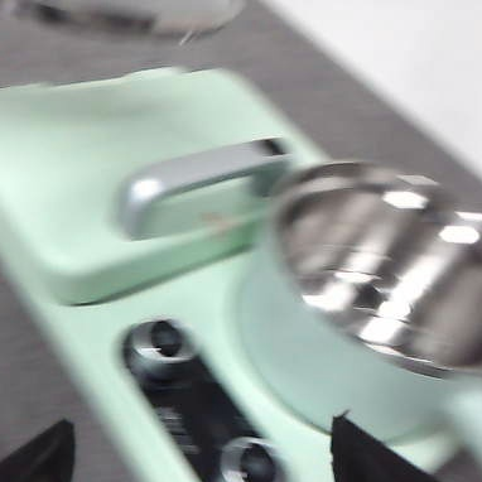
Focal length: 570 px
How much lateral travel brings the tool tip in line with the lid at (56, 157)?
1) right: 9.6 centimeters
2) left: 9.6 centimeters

2

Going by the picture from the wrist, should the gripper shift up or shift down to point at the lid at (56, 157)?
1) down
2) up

2

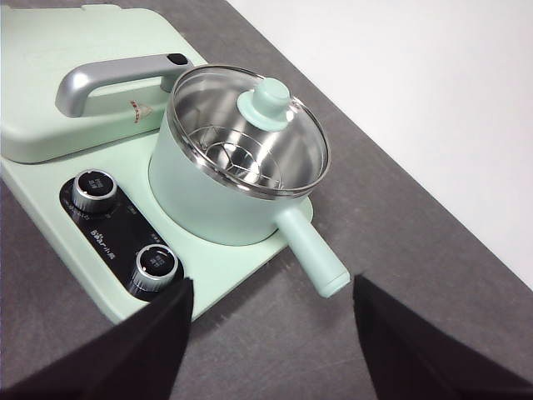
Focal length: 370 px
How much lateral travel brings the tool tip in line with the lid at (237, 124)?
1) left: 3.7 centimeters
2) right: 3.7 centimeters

1

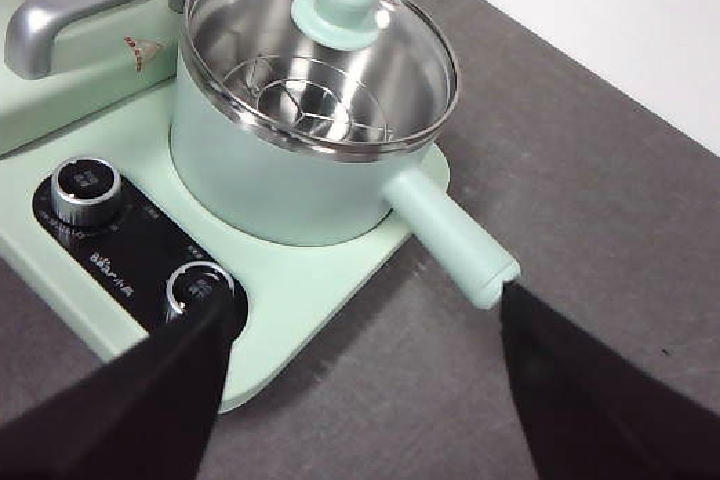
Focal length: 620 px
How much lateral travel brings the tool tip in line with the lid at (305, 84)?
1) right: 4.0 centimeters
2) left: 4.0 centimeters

2

